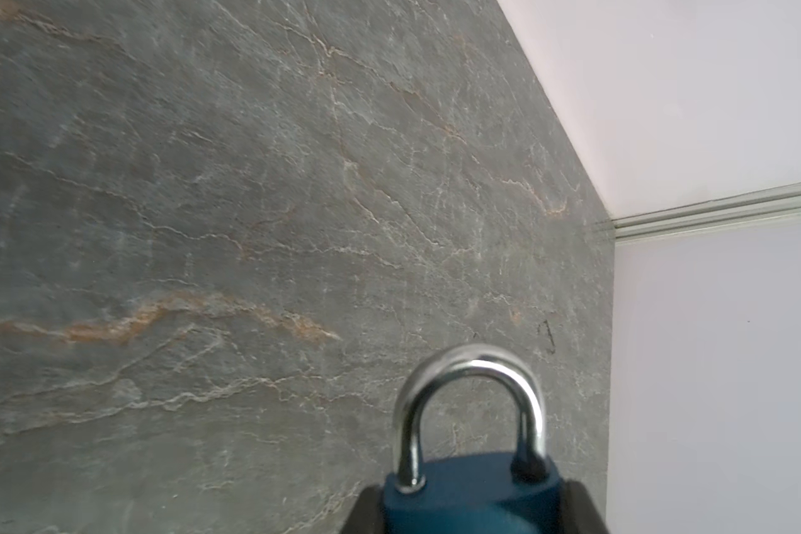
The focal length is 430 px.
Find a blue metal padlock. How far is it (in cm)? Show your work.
Position in the image: (470, 510)
Edges: (384, 498), (558, 490)
Apparent span = sqrt((558 - 384)^2 + (498 - 490)^2) = 174 px
Physical span ≈ 3.4 cm
Distance from the camera = focal length * physical span / apparent span = 430 * 3.4 / 174 = 8.4 cm
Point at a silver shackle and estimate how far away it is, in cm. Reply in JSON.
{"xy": [486, 361], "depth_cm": 8.6}
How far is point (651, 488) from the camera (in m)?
0.611
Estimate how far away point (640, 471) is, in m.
0.627
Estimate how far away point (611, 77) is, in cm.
57.2
